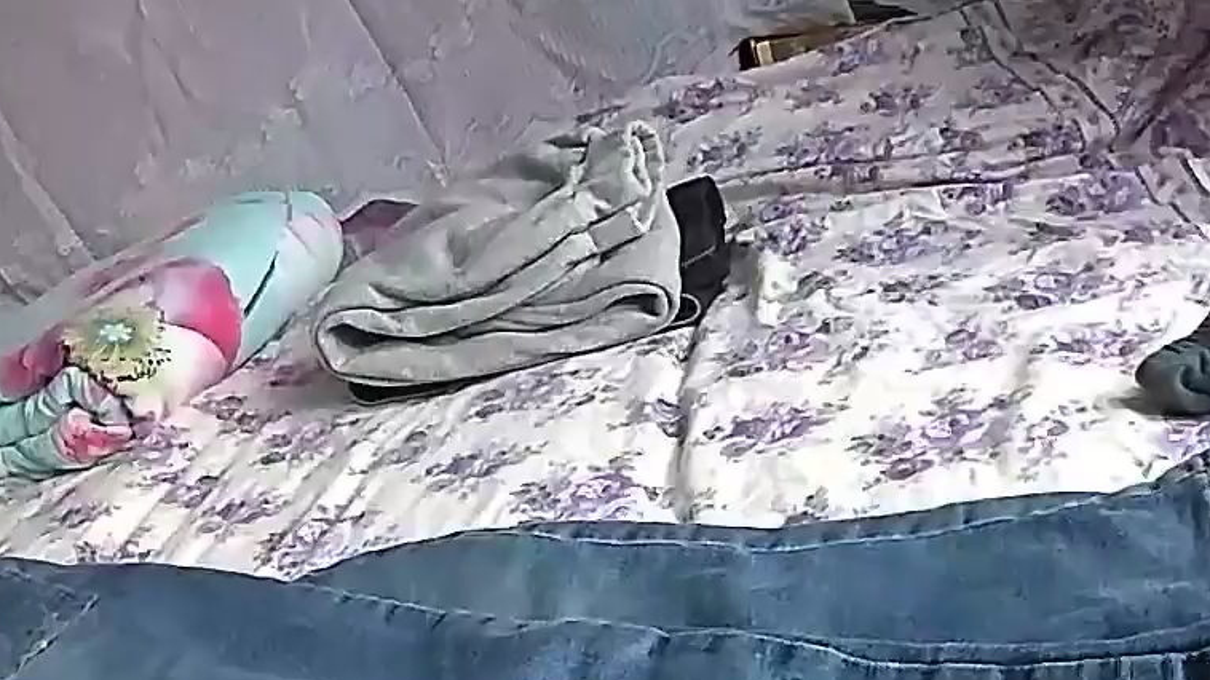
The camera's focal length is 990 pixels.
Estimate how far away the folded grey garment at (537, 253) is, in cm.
65.9
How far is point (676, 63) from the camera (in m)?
0.877
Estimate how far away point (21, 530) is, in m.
0.660
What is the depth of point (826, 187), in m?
0.725
